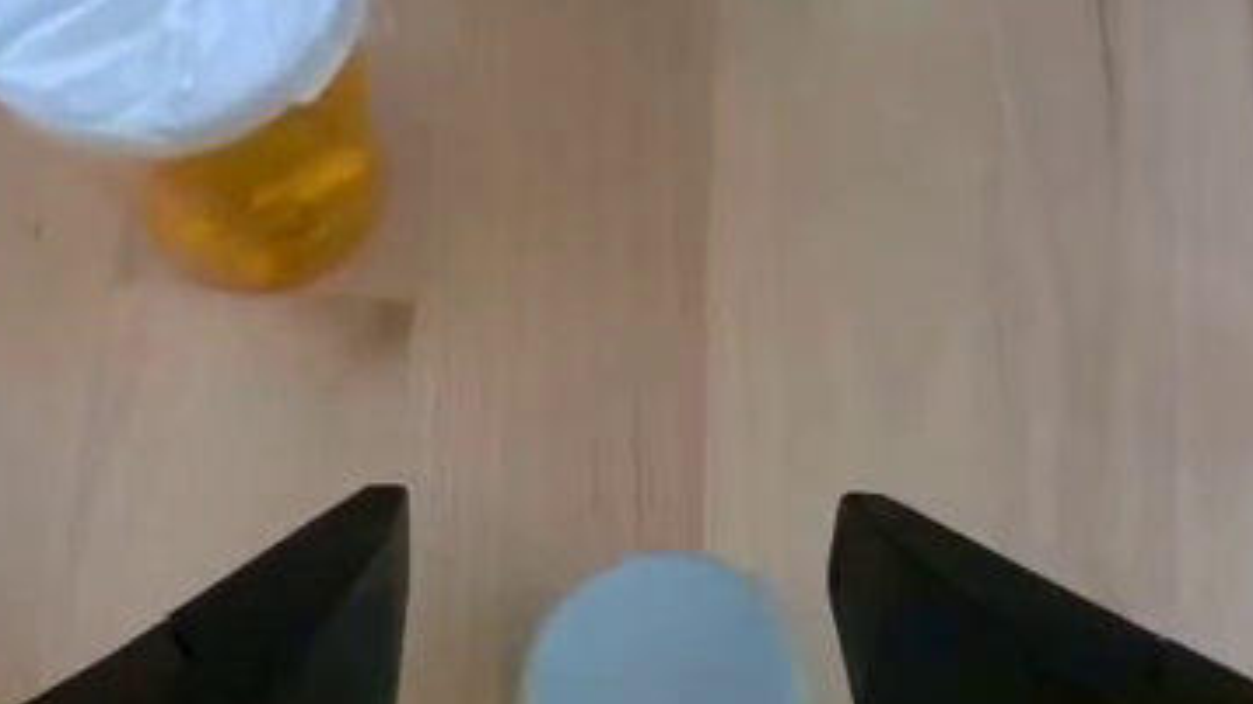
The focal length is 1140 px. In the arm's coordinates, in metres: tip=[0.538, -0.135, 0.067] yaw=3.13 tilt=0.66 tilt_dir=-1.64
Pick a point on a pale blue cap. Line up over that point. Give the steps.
Pale blue cap: at (666, 698)
Spot straight below the gripper: (623, 552)
Gap right in the image ≈ 0.003 m
Gap up in the image ≈ -0.013 m
Image right, in the arm's axes = (cos(yaw), sin(yaw)) = (cos(3.13), sin(3.13)) = (-1.000, 0.012)
Image up, in the arm's axes = (-sin(yaw), cos(yaw)) = (-0.012, -1.000)
Move = gap right × image right + gap up × image up = 0.003 × (-1.000, 0.012) + (-0.013) × (-0.012, -1.000) = (-0.003, 0.013) m
Goal = tip + move = (0.538, -0.135) + (-0.003, 0.013) = (0.535, -0.122) m
Length of the move = √((-0.003)² + 0.013²) = 0.013 m
Lined up already (within 0.02 m)? 0.013 < 0.02, so yes
